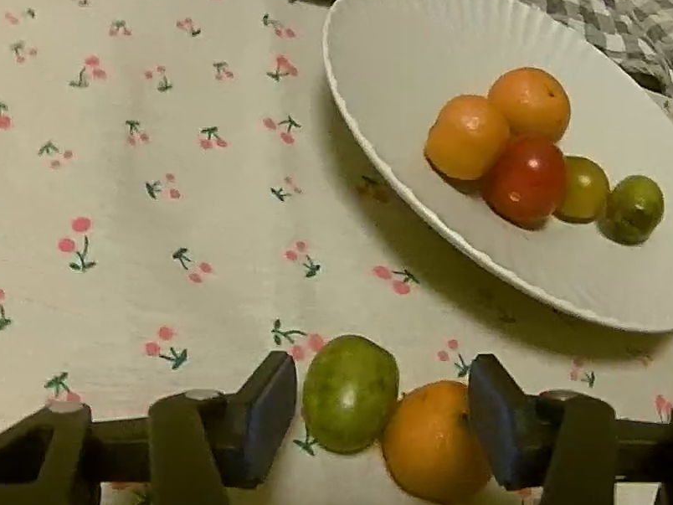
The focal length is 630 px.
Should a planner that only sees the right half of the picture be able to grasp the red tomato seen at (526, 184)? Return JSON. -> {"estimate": "yes"}
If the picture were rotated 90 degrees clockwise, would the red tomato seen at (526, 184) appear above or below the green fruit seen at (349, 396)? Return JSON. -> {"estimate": "below"}
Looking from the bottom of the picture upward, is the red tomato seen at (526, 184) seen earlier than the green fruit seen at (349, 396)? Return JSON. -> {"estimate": "no"}
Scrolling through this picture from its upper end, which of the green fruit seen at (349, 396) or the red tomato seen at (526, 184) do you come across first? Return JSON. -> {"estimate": "the red tomato"}
